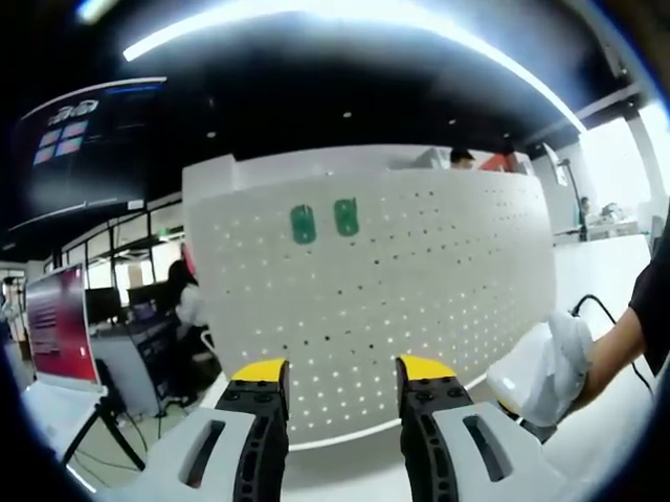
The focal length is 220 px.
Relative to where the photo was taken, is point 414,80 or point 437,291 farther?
point 414,80

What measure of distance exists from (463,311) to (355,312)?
0.17 meters

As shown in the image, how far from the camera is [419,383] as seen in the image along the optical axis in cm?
7.6

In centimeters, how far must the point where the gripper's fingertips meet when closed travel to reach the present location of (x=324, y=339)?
13.6

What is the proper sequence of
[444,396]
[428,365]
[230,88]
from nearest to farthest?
[444,396] < [428,365] < [230,88]

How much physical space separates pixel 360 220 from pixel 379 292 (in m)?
0.09

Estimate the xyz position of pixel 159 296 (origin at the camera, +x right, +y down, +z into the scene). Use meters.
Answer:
(-2.556, 0.576, 2.355)

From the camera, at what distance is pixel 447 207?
292 millimetres

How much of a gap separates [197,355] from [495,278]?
2021mm

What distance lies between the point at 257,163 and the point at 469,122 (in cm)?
313.7

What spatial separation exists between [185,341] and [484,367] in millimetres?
2157

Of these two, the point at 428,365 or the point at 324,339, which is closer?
the point at 428,365

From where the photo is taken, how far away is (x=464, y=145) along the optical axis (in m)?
3.08

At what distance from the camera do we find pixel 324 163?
2.75 m

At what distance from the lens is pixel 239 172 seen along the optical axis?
2572mm

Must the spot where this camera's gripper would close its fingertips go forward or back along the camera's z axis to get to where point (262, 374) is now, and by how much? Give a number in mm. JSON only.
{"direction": "back", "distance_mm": 40}

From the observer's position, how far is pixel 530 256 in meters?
0.34

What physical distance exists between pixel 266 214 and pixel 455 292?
0.903ft

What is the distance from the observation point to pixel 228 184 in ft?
7.83

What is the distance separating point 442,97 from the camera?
6.581 ft

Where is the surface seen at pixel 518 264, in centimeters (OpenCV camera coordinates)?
(34.2, 1.6, 32.4)

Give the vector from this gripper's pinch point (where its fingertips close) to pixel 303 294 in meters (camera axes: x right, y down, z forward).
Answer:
(-0.039, -0.007, 0.124)

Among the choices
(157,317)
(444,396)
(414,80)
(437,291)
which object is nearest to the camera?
(444,396)

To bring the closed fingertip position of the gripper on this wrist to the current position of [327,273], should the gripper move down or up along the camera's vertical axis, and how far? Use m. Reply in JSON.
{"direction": "up", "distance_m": 0.030}

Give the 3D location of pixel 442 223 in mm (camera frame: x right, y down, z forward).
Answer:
(144, -46, 288)

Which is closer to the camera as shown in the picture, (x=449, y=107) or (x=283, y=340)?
(x=283, y=340)

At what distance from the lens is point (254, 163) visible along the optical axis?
8.586 ft
